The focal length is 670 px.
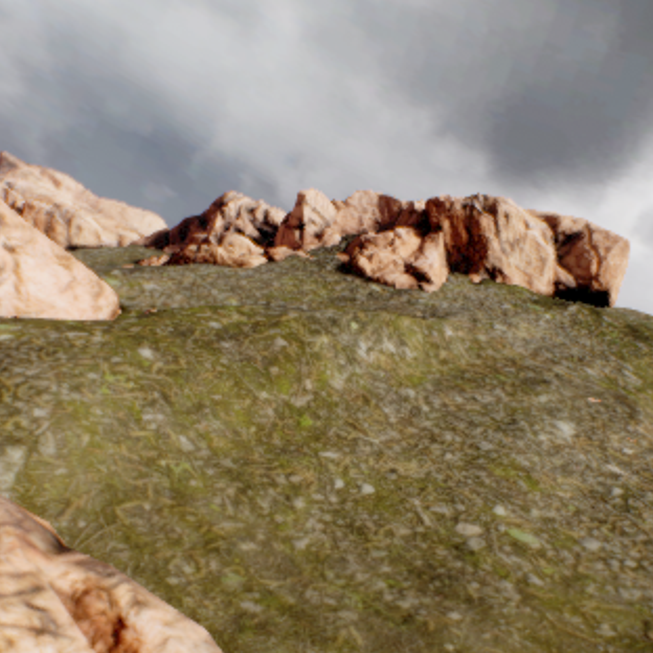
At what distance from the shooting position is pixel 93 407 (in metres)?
31.4

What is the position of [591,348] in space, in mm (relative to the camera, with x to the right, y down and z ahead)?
(27176, 2540, 67415)

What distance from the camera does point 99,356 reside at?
117ft

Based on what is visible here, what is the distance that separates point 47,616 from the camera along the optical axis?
56.0 ft

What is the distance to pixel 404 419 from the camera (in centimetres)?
4305

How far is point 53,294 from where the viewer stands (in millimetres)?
44579

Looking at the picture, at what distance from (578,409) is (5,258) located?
133 ft

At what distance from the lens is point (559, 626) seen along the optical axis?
77.1ft

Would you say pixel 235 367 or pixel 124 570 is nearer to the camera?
pixel 124 570

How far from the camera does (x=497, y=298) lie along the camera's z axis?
251ft

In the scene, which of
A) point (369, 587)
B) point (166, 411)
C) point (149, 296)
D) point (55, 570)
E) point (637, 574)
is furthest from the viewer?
point (149, 296)

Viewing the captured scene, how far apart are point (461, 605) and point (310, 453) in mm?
13790

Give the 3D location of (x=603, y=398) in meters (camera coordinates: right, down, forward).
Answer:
(22.83, 6.11, 53.45)

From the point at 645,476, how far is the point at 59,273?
4018cm

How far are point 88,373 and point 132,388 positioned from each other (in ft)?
7.08

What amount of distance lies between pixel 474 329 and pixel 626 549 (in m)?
34.5

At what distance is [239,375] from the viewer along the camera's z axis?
40.0 m

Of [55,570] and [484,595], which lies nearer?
[55,570]

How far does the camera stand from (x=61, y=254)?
4594 centimetres

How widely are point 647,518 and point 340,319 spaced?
25230 millimetres

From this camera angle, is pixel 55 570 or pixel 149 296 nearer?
pixel 55 570

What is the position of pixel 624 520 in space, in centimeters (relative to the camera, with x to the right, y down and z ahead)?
(1638, 1066, 3467)

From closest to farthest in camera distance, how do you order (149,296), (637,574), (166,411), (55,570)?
(55,570)
(637,574)
(166,411)
(149,296)
